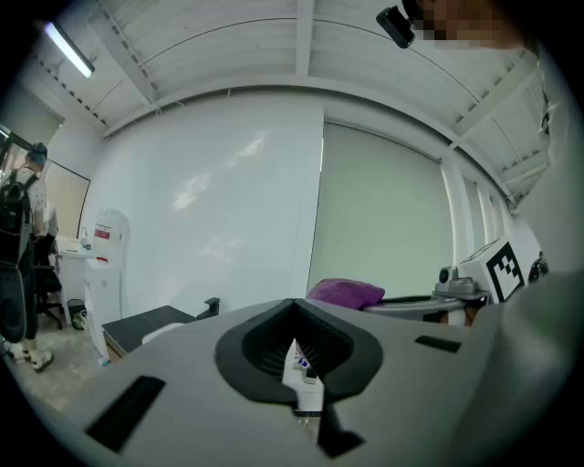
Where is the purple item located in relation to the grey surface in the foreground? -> The purple item is just beyond the far edge of the grey surface, in front of the pale green panel.
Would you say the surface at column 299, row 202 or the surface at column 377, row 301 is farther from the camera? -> the surface at column 299, row 202
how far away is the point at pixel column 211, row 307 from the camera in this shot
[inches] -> 25.6 in
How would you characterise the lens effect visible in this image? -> Strong fisheye distortion with dark corners.
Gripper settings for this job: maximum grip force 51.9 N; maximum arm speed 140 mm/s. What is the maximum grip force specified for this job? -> The maximum grip force specified for this job is 51.9 N.
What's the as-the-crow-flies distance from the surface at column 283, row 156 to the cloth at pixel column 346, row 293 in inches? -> 37.9 in
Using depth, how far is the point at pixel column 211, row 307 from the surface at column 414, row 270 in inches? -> 60.6 in
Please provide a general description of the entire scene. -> The photo shows a wide-angle view of a bright room with white walls and a white beamed ceiling. A grey surface with a black-rimmed opening fills the foreground, and a purple item and a white object bearing a black-and-white square marker lie beyond it. A person wearing a dark backpack stands at the far left.
